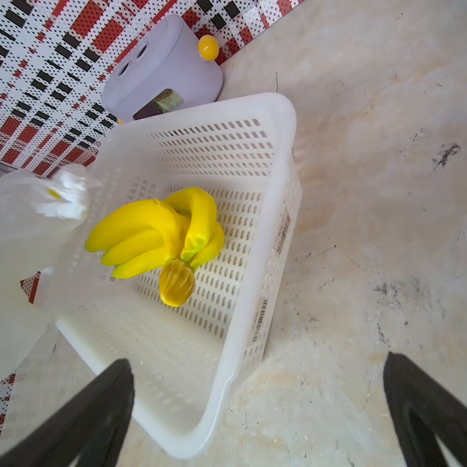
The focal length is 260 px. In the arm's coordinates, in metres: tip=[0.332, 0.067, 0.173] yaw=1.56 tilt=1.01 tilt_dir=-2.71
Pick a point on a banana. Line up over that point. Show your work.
Banana: at (193, 201)
Spot straight below the gripper: (367, 365)
Error right in the picture ≈ -0.156 m
Error up in the picture ≈ 0.160 m
Picture right, in the arm's axes = (cos(yaw), sin(yaw)) = (cos(1.56), sin(1.56)) = (0.011, 1.000)
Picture up, in the arm's axes = (-sin(yaw), cos(yaw)) = (-1.000, 0.011)
Move = error right · picture right + error up · picture up = -0.156 · (0.011, 1.000) + 0.160 · (-1.000, 0.011) = (-0.162, -0.154) m
Goal = tip + move = (0.332, 0.067) + (-0.162, -0.154) = (0.170, -0.087) m
Distance to move = √((-0.162)² + (-0.154)²) = 0.224 m
Lined up before the move (within 0.02 m)? 0.224 ≥ 0.02, so no
